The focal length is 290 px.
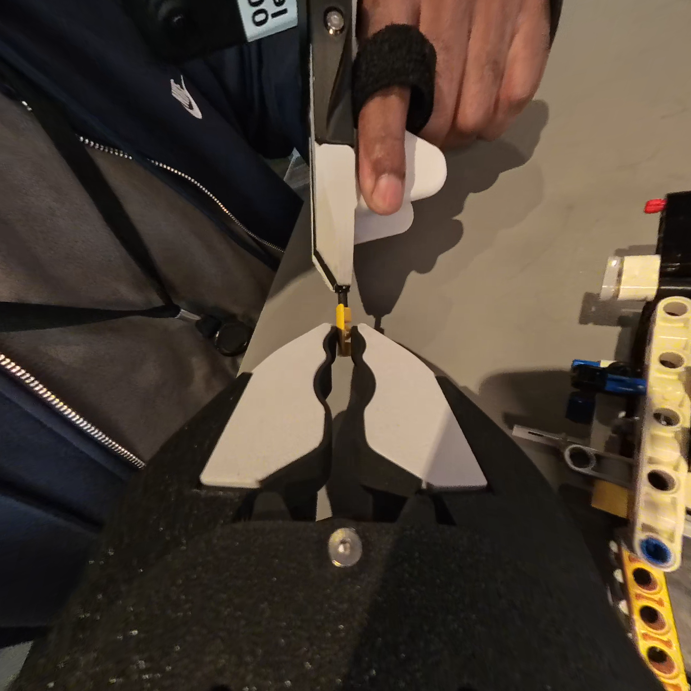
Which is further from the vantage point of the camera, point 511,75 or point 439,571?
point 511,75

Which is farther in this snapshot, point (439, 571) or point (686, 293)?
point (686, 293)

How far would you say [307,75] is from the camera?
0.448ft

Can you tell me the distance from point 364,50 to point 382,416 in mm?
131

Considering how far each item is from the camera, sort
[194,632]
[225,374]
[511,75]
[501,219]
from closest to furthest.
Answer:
[194,632]
[511,75]
[501,219]
[225,374]

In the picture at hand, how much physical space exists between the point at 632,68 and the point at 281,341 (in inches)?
10.57

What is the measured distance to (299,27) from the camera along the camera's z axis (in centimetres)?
12.2

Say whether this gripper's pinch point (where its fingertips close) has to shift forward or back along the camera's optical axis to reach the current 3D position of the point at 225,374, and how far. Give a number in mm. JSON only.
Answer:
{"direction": "forward", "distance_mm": 98}

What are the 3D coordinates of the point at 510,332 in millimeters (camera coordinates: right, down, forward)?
(81, -6, 142)

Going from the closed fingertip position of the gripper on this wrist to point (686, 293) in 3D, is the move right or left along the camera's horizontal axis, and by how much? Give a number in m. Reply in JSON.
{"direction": "right", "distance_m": 0.099}

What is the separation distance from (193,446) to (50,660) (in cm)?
3.6

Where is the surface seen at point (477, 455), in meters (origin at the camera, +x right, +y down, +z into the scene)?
(0.032, 0.027, 0.071)

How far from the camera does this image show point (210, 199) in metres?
0.239

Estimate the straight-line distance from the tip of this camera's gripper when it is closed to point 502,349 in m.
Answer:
0.077

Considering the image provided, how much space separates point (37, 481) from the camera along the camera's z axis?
0.157 m

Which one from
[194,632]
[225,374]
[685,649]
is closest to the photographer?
[194,632]

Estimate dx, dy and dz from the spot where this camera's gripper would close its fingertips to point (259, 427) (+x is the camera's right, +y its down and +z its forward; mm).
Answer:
(-22, 30, -68)

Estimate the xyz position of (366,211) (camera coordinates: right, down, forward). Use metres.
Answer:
(0.009, -0.060, 0.129)

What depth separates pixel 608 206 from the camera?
14.0 centimetres

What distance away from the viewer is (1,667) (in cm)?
24.9

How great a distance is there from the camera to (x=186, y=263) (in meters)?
0.222

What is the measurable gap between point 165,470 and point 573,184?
21.7 centimetres

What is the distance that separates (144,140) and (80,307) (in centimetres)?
12.8

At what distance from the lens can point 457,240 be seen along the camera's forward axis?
17.9 cm

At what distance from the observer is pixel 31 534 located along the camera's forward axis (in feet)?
0.516

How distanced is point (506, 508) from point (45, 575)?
0.252 metres

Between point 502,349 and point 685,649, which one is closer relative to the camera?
point 685,649
